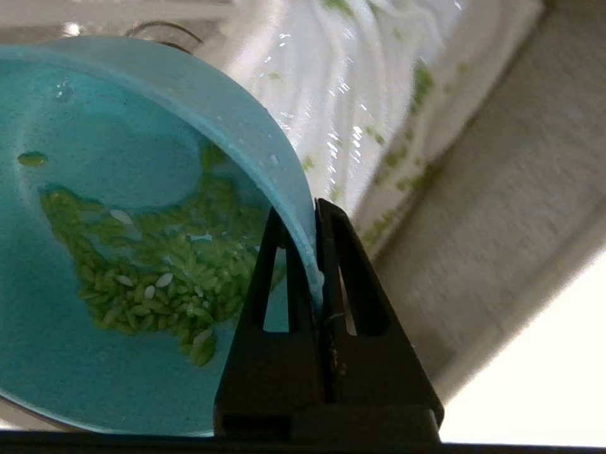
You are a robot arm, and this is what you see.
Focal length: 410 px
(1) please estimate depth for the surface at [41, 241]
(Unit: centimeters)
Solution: 15.0 cm
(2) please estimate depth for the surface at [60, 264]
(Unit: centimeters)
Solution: 15.5 cm
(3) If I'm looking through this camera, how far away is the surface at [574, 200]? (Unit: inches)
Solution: 8.4 in
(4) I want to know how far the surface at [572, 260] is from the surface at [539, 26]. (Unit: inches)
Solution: 8.5 in
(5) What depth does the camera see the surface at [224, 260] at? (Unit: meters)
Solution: 0.151 m
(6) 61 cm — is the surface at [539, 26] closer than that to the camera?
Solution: yes
